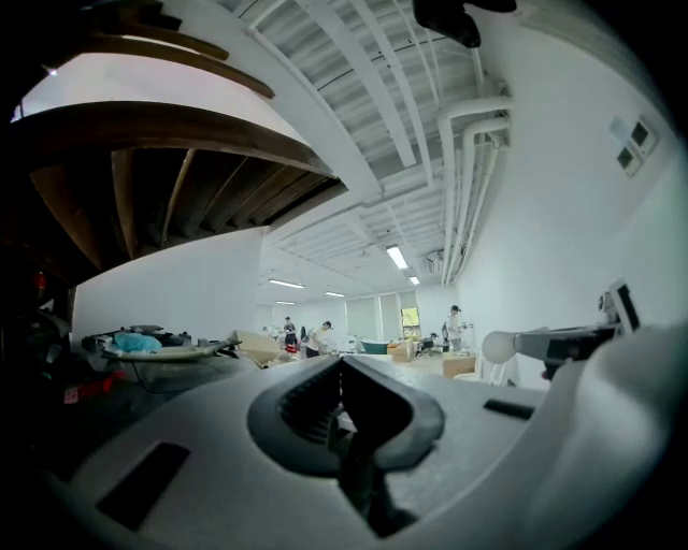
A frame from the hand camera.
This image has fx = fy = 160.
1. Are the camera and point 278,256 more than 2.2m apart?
yes
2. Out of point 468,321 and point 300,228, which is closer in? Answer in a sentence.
Point 300,228 sits closer.
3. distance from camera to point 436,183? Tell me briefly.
Around 1.50m.
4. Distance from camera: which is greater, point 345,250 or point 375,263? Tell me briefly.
Point 375,263.
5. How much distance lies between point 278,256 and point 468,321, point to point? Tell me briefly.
Just about 4.87m.
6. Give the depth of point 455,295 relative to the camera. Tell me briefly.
Close to 4.71m.
